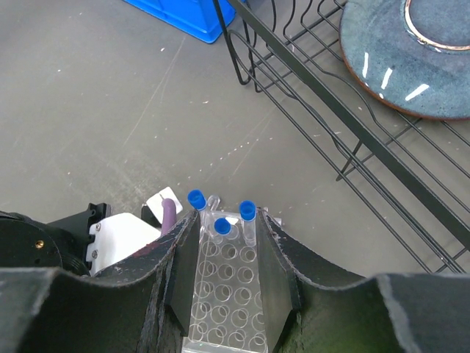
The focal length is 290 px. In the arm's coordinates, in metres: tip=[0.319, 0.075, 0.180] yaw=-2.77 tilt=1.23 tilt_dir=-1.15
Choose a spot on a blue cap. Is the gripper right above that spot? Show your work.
Blue cap: at (247, 206)
Where the gripper would land: (249, 251)
Error right in the picture ≈ 0.005 m
Error up in the picture ≈ 0.026 m
Picture right, in the arm's axes = (cos(yaw), sin(yaw)) = (cos(-2.77), sin(-2.77)) = (-0.932, -0.363)
Picture up, in the arm's axes = (-sin(yaw), cos(yaw)) = (0.363, -0.932)
Move = error right × picture right + error up × picture up = 0.005 × (-0.932, -0.363) + 0.026 × (0.363, -0.932) = (0.005, -0.026) m
Target = tip + move = (0.319, 0.075) + (0.005, -0.026) = (0.324, 0.049) m
Distance to move = √(0.005² + (-0.026)²) = 0.026 m
Lined up (within 0.02 m)? 0.026 ≥ 0.02, so no
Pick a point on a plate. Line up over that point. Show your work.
Plate: at (405, 48)
Where the gripper would land: (249, 251)
Error right in the picture ≈ 0.167 m
Error up in the picture ≈ 0.191 m
Picture right, in the arm's axes = (cos(yaw), sin(yaw)) = (cos(-2.77), sin(-2.77)) = (-0.932, -0.363)
Picture up, in the arm's axes = (-sin(yaw), cos(yaw)) = (0.363, -0.932)
Move = error right × picture right + error up × picture up = 0.167 × (-0.932, -0.363) + 0.191 × (0.363, -0.932) = (-0.086, -0.239) m
Target = tip + move = (0.319, 0.075) + (-0.086, -0.239) = (0.233, -0.164) m
Distance to move = √((-0.086)² + (-0.239)²) = 0.254 m
Lined up before the move (within 0.02 m)? 0.254 ≥ 0.02, so no
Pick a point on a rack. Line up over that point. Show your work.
Rack: at (418, 213)
Where the gripper would land: (249, 251)
Error right in the picture ≈ 0.174 m
Error up in the picture ≈ 0.034 m
Picture right, in the arm's axes = (cos(yaw), sin(yaw)) = (cos(-2.77), sin(-2.77)) = (-0.932, -0.363)
Picture up, in the arm's axes = (-sin(yaw), cos(yaw)) = (0.363, -0.932)
Move = error right × picture right + error up × picture up = 0.174 × (-0.932, -0.363) + 0.034 × (0.363, -0.932) = (-0.150, -0.095) m
Target = tip + move = (0.319, 0.075) + (-0.150, -0.095) = (0.169, -0.020) m
Distance to move = √((-0.150)² + (-0.095)²) = 0.178 m
Lined up before the move (within 0.02 m)? 0.178 ≥ 0.02, so no
